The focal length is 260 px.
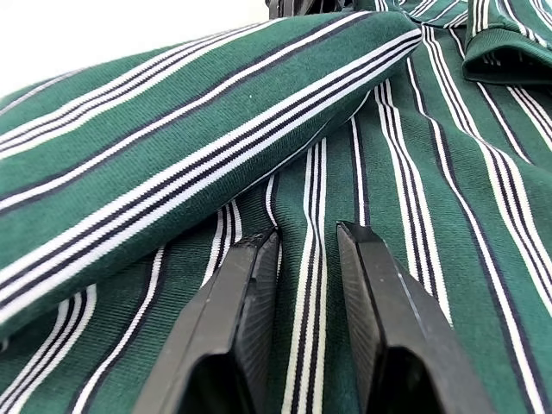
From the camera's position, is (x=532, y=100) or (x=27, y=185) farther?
(x=532, y=100)

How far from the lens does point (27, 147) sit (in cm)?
8.3

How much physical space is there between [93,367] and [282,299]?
61 millimetres

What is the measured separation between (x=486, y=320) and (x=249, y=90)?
4.36 inches

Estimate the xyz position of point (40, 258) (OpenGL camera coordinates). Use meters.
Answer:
(-0.066, -0.010, -0.070)

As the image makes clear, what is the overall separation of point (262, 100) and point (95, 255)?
0.08 m

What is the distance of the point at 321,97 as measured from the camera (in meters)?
0.11

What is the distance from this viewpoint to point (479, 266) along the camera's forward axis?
0.287ft

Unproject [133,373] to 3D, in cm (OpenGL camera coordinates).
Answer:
(-4.4, -4.4, -7.6)

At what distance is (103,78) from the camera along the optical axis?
96 millimetres

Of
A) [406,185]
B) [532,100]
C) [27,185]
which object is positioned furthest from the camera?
[532,100]

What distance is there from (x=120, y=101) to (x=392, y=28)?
0.398 feet

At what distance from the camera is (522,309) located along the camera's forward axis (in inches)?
3.14

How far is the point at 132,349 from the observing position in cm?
8.0

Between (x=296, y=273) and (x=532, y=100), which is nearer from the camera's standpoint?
(x=296, y=273)

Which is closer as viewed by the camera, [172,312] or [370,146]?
[172,312]

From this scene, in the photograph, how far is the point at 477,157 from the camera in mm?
115

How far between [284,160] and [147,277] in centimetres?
6.9

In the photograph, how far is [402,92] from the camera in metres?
0.15

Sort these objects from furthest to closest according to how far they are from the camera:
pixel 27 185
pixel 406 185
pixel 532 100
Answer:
pixel 532 100, pixel 406 185, pixel 27 185

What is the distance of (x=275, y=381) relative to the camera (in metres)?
0.08

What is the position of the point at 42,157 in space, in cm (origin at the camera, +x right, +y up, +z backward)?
(-7.6, 2.0, -8.1)

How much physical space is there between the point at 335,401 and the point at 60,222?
0.305 feet
